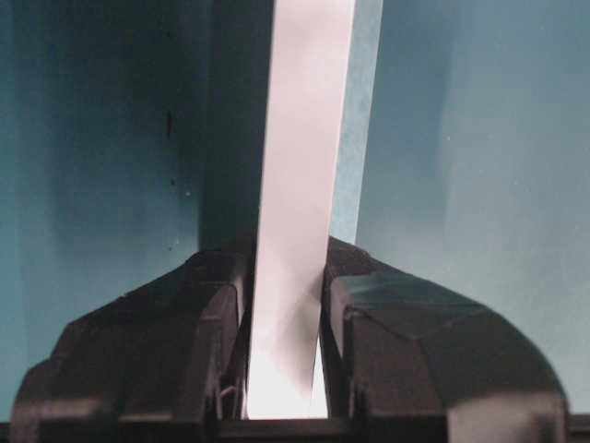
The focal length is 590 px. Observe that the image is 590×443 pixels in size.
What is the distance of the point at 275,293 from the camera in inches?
4.90

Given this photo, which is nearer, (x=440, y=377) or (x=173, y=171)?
(x=440, y=377)

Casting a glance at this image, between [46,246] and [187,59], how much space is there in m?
0.063

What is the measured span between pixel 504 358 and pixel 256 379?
0.071m

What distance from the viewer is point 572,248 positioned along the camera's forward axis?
16.3 centimetres

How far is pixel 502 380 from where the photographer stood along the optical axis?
0.213 ft

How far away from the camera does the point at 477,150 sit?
0.155 meters

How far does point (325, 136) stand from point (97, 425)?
7.2 centimetres

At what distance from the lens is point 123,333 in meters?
0.075

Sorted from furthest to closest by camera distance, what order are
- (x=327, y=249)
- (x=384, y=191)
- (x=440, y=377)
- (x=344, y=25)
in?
1. (x=384, y=191)
2. (x=327, y=249)
3. (x=344, y=25)
4. (x=440, y=377)

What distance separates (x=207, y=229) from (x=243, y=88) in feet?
0.128

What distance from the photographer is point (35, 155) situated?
0.152 m

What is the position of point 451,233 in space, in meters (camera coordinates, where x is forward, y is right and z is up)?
(0.161, 0.046, -0.004)

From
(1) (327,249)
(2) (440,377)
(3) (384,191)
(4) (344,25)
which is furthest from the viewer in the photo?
(3) (384,191)

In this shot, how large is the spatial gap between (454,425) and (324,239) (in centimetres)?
6.4

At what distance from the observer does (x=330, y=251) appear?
132 millimetres

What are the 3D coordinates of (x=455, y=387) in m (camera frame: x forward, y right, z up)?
(0.064, 0.019, -0.019)

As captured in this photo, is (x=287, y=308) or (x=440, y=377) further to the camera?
(x=287, y=308)

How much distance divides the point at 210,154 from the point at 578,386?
12.8 centimetres

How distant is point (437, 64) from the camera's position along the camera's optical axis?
0.484 ft

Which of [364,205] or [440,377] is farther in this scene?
[364,205]

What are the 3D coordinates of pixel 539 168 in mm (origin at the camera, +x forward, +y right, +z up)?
(156, 68, 13)

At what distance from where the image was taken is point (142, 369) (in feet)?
0.223
